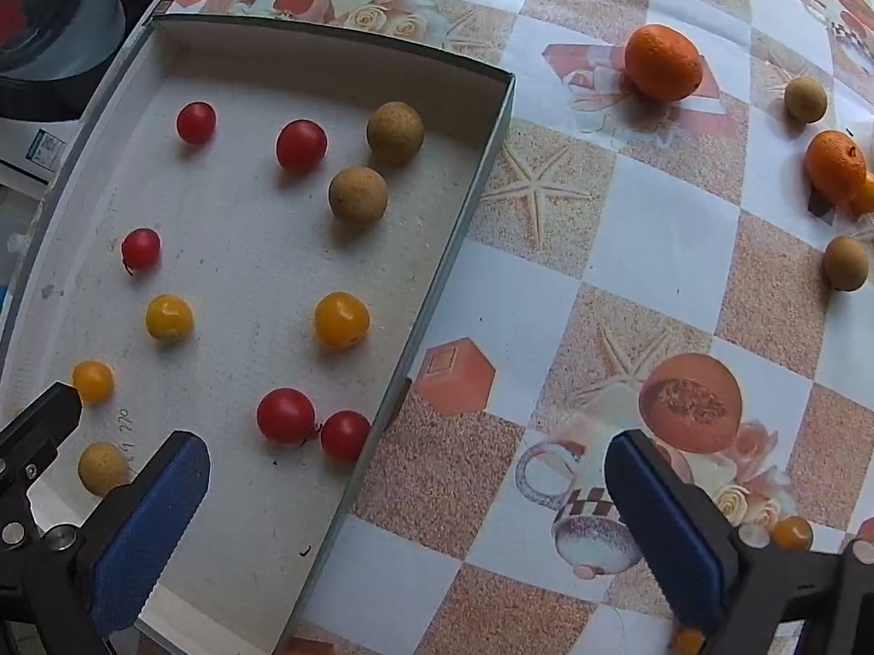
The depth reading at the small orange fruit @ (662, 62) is 17 cm.
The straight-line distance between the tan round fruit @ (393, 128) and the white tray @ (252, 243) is 8 cm.
